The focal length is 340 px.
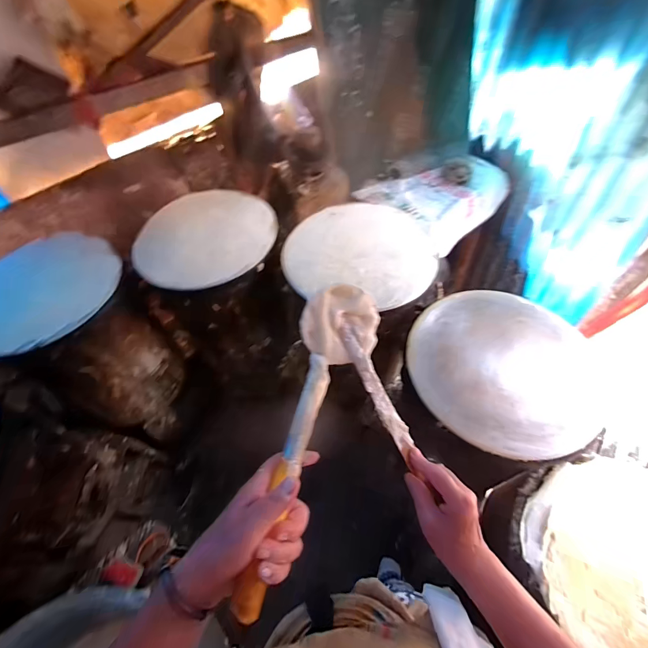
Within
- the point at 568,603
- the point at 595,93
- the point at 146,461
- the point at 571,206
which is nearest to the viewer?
the point at 568,603

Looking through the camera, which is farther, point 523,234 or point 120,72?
point 523,234

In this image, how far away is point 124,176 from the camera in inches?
43.21

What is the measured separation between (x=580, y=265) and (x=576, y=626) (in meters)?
1.018

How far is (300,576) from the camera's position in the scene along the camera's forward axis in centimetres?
120.1

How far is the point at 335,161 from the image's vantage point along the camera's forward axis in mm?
1177

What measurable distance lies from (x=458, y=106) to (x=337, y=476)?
1.412m

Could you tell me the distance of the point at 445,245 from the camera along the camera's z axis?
3.690 feet

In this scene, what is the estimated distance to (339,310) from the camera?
426 mm

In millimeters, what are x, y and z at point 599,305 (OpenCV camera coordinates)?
(960, -63, 1189)

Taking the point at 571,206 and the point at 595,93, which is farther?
the point at 571,206

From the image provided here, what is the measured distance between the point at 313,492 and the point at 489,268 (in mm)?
1189

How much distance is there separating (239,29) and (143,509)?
159.3cm

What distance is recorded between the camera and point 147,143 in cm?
106.8

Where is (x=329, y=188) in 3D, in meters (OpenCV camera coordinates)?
(0.018, -0.439, 1.109)

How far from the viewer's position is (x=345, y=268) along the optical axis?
810mm

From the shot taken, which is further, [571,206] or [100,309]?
[571,206]

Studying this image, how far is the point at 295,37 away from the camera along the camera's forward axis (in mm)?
1048

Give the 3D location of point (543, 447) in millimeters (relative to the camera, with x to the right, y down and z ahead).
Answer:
(384, 215, 596)

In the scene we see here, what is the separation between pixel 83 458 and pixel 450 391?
904 mm

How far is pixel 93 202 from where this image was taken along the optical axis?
1.104 m

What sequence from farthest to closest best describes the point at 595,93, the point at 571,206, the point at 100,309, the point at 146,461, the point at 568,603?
the point at 146,461 → the point at 571,206 → the point at 595,93 → the point at 100,309 → the point at 568,603

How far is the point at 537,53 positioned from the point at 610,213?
1.640 ft
